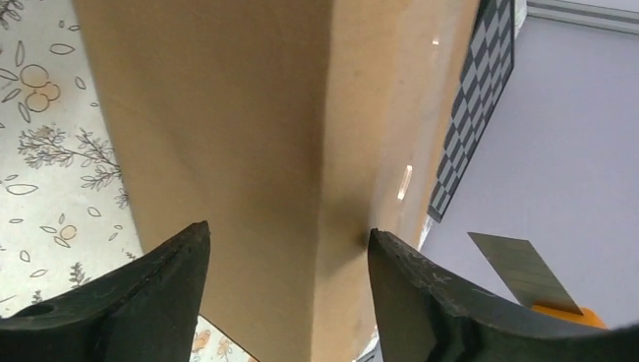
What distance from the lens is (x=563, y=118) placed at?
2.552 ft

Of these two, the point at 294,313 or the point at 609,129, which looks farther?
the point at 609,129

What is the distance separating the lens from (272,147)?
0.119m

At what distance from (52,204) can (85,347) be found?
5.39 inches

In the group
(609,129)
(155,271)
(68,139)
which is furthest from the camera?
(609,129)

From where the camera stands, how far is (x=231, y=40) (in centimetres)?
11.0

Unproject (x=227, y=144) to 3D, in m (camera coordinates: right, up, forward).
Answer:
(-0.029, 0.012, 0.131)

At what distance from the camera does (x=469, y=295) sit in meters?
0.089

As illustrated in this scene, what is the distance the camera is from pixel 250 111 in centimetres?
11.8

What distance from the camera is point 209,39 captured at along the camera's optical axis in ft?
0.374

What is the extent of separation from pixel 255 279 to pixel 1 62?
0.118m

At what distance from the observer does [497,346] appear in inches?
2.46

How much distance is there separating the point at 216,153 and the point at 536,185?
30.47 inches

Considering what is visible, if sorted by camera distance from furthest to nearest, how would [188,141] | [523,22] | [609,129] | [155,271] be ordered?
1. [523,22]
2. [609,129]
3. [188,141]
4. [155,271]

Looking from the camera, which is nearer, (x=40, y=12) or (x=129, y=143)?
(x=40, y=12)

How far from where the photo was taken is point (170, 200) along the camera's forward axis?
0.576 ft

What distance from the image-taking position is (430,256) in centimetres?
84.8

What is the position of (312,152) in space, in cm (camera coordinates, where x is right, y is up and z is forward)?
(-0.2, 0.7, 11.2)

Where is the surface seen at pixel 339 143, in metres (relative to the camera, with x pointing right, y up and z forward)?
(0.005, 0.010, 0.113)

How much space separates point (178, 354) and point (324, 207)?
5.7 centimetres

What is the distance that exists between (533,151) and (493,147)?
6.7 centimetres

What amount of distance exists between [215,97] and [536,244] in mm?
781

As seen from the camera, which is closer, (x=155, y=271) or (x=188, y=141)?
(x=155, y=271)
